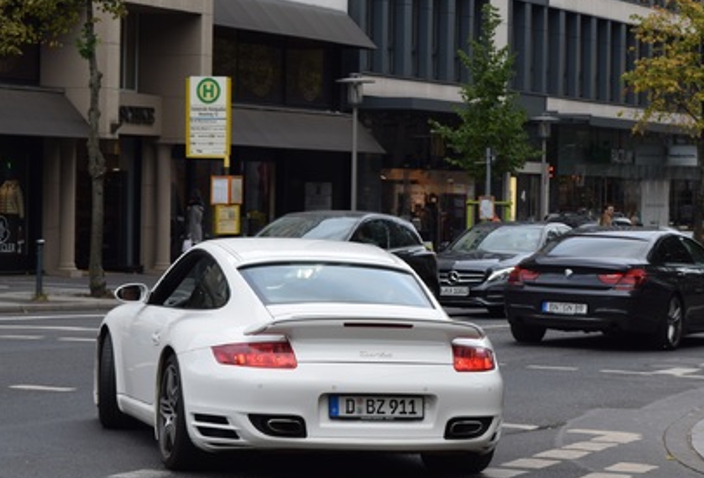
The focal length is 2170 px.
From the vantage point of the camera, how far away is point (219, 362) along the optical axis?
1219cm

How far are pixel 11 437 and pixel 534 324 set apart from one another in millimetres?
12469

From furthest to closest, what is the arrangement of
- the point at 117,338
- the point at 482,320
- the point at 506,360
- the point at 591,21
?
the point at 591,21
the point at 482,320
the point at 506,360
the point at 117,338

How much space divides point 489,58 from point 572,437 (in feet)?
135

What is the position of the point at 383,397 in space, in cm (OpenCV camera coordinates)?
(17, 88, 1203)

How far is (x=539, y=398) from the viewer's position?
61.0 feet

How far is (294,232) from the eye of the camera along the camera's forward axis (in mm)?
32024

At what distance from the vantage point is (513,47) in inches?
2635

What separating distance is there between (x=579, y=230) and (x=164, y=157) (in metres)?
22.1

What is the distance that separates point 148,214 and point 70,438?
1381 inches

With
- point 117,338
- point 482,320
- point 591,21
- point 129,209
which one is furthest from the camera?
point 591,21

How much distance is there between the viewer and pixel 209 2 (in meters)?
47.9

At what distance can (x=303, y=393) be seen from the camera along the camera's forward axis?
11.9m

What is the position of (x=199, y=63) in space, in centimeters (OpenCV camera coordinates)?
(-337, -386, 4782)

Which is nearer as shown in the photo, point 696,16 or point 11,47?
point 11,47

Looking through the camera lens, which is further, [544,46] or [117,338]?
[544,46]

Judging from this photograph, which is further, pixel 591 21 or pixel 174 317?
pixel 591 21

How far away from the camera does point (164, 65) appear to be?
1903 inches

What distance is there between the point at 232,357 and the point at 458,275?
68.2 ft

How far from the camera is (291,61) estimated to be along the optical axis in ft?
177

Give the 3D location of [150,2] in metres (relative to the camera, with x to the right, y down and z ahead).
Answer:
(-4.29, -5.03, 46.30)

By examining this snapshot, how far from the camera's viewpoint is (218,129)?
39303mm

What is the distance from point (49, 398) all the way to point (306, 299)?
4714 mm
